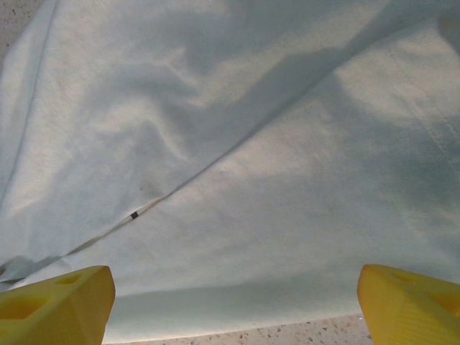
Work out how far the gripper fingertips are from the cloth near (x=277, y=140). (in centimetres) Approximately 7.1 cm.
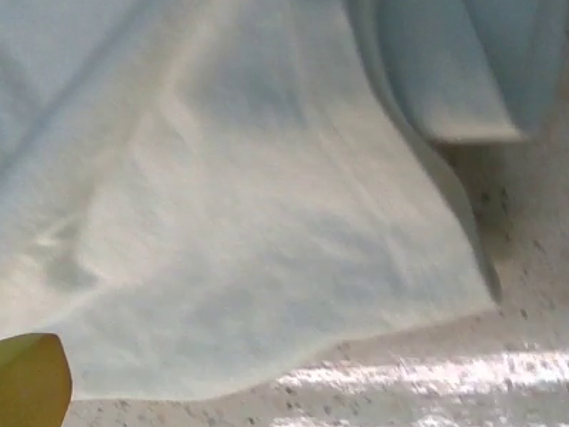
Work out how far the gripper fingertips are from the cloth near (x=155, y=155). (in centimetres) Approximately 10.6 cm.
